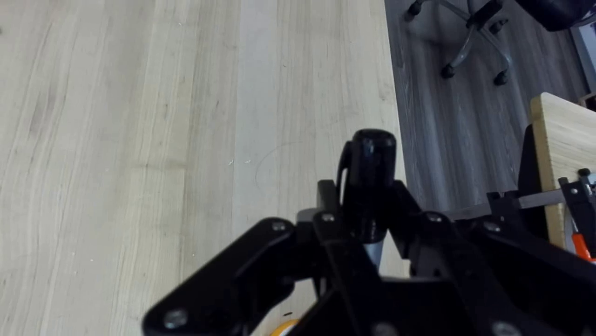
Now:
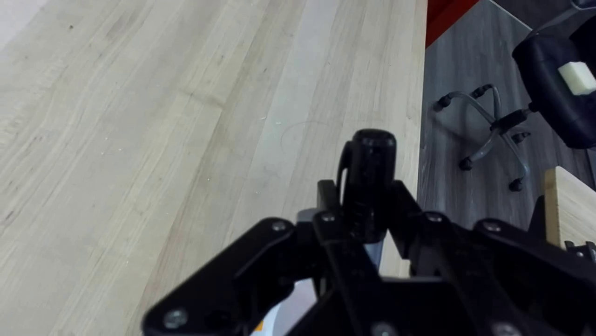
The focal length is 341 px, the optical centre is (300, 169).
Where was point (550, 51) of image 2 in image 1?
out of view
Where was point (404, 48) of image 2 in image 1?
[362, 13]
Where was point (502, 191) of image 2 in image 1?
[488, 88]
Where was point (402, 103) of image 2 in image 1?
[372, 84]
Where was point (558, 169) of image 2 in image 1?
[543, 96]
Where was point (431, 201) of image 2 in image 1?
[420, 120]
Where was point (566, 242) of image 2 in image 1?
[560, 180]
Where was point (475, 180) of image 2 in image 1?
[459, 84]
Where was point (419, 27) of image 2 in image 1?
out of view
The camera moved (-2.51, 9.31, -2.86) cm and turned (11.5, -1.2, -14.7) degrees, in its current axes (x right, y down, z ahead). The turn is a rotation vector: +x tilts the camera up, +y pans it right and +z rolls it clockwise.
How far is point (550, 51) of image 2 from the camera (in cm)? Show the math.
Same point in image 1: out of view, so can't triangulate
Depth by eye ~ 147.1 cm
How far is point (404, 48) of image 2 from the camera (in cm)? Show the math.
Same point in image 1: (362, 13)
Lens distortion: small
Corrected for the turn = (362, 13) rotated by (-11.5, 1.2, 14.7) degrees = (392, 108)
Shift in y = 108 - 48 = 60 px
Pixels from centre = 108 - 169 = -61 px
Depth = (focal length * move down - pixels from centre * move ahead) / shift = (341 * 9.31 - (-61) * (-2.86)) / 60 = (3174.71 - 174.46) / 60 = 3000.25 / 60 = 50.0 cm
